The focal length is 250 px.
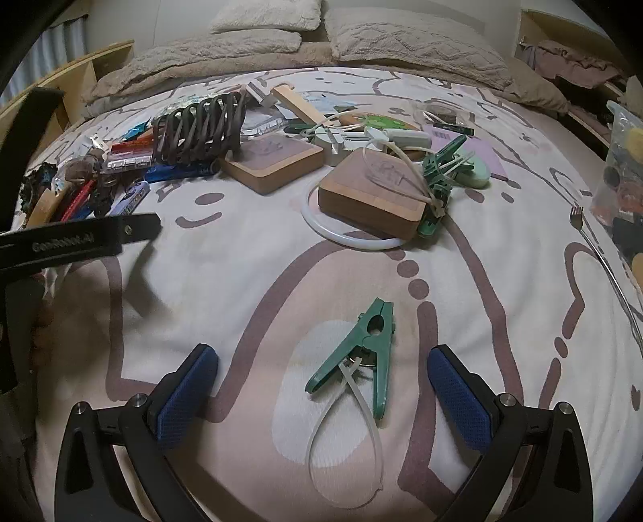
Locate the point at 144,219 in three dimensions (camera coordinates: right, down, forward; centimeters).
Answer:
(-11.4, -3.6, 12.5)

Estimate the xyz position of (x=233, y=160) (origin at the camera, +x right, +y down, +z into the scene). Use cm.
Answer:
(-7.1, -9.1, 17.1)

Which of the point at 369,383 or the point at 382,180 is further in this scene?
the point at 382,180

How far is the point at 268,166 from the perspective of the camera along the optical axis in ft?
0.53

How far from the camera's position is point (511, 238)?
14.2 cm

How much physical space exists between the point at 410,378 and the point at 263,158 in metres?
0.17

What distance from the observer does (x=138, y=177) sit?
18.6 centimetres

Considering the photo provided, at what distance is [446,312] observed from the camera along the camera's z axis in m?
0.11

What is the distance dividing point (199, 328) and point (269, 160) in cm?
12.8

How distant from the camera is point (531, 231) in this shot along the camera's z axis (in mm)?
148

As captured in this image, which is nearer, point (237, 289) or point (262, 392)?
point (262, 392)

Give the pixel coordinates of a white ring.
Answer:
(348,240)

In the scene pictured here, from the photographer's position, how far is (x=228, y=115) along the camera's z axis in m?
0.16

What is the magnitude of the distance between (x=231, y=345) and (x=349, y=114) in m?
0.27

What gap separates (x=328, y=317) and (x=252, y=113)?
0.28 metres

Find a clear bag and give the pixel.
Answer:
(623, 169)

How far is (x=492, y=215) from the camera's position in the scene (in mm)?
155

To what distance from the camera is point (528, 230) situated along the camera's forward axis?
0.487 feet

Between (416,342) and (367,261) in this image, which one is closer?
(416,342)

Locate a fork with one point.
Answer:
(603, 261)

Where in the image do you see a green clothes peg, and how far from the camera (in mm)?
(364, 353), 97 mm
